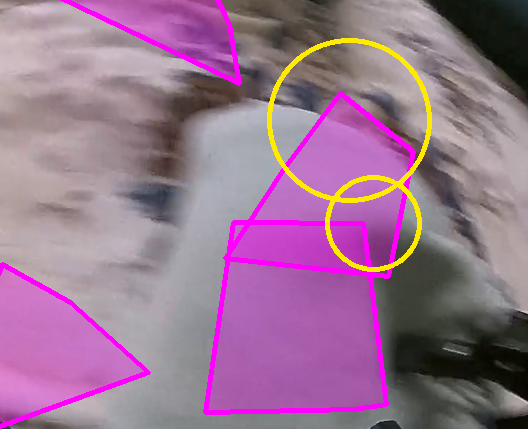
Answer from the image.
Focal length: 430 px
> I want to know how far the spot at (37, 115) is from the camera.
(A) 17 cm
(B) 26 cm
B
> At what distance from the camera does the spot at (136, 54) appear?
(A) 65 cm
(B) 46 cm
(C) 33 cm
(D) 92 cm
C
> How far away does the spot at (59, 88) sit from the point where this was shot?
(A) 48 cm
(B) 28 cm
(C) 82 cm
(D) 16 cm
B
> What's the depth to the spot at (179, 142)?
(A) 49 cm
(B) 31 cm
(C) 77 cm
B
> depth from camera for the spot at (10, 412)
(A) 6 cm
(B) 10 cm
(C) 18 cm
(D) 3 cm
C
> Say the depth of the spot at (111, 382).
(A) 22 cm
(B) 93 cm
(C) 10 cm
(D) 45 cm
A
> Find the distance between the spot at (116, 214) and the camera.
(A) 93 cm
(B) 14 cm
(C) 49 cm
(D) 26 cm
D
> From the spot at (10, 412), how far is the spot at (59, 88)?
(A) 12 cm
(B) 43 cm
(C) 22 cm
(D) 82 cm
C
